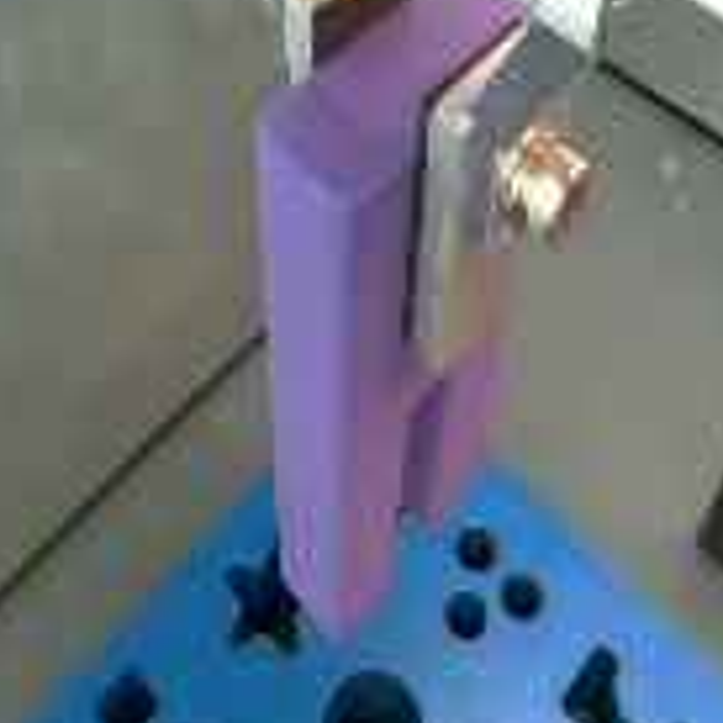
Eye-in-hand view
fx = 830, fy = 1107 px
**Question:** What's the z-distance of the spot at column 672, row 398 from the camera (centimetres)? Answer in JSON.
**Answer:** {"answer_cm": 48.3}

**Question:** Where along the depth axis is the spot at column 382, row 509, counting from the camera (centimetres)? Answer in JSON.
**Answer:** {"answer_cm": 17.4}

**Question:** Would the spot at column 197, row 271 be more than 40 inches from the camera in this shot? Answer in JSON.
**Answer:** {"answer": false}

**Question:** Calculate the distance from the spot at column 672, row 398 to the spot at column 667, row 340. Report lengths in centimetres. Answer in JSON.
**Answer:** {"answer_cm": 3.4}

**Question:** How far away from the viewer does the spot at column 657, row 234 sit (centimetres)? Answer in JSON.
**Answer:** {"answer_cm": 55.0}

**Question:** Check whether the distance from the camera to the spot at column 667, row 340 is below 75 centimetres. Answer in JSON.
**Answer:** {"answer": true}

